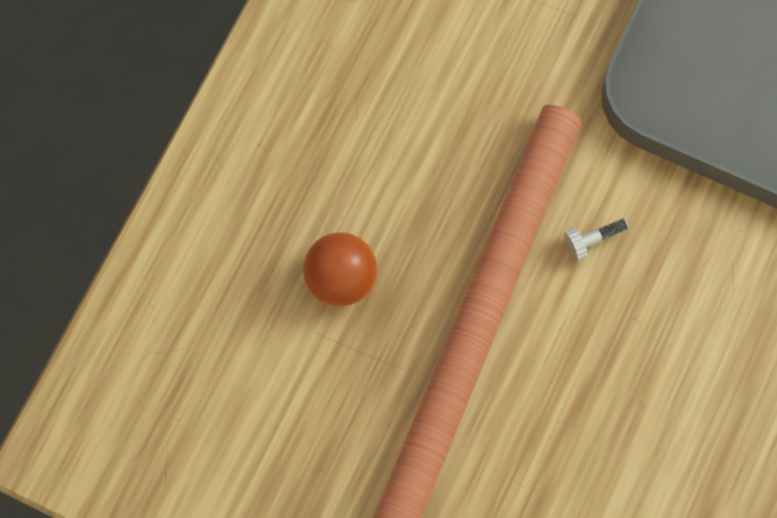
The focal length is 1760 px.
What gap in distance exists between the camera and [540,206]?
40.11 inches

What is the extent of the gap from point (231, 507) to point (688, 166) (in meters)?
0.34

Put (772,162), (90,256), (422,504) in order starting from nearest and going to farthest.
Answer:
(422,504), (772,162), (90,256)

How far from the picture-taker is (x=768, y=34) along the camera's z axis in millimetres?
1070

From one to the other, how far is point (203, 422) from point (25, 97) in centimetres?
102.7

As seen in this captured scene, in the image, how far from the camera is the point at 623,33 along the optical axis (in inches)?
41.35

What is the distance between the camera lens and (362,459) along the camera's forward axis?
99.9 centimetres

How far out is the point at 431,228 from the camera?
1.04 meters

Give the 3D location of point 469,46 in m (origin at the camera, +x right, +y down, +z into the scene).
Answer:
(0.049, -0.129, 1.070)

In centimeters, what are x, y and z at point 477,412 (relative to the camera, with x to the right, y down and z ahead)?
(5.1, 8.8, 100.7)

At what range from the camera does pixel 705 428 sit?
1.00m

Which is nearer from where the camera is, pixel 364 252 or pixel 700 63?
pixel 364 252

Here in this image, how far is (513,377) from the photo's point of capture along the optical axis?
1013 mm

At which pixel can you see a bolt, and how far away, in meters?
(591, 238), 1.022 meters

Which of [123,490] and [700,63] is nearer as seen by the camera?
[123,490]

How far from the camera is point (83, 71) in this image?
1.96m

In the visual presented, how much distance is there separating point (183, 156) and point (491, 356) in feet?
0.72

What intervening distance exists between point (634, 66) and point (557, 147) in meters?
0.08
